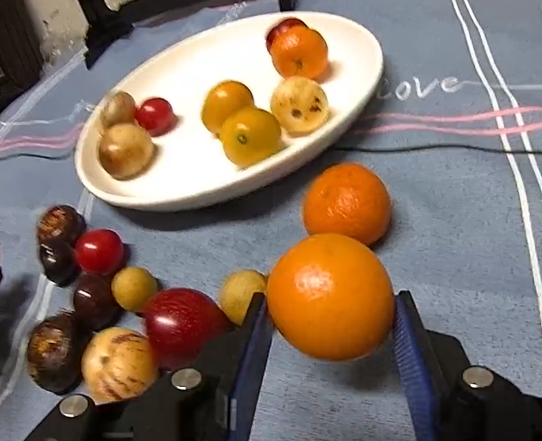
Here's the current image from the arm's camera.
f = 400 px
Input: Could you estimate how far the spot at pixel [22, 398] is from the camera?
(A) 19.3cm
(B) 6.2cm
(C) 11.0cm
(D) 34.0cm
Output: A
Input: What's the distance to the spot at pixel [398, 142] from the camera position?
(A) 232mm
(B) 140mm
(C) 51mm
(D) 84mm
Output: A
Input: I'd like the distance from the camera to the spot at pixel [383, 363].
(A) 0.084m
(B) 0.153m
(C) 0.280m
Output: B
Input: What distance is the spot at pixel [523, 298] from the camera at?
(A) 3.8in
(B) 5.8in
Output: B
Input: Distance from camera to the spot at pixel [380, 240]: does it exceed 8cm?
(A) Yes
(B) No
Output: A
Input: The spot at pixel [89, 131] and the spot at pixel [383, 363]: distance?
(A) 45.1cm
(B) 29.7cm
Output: B
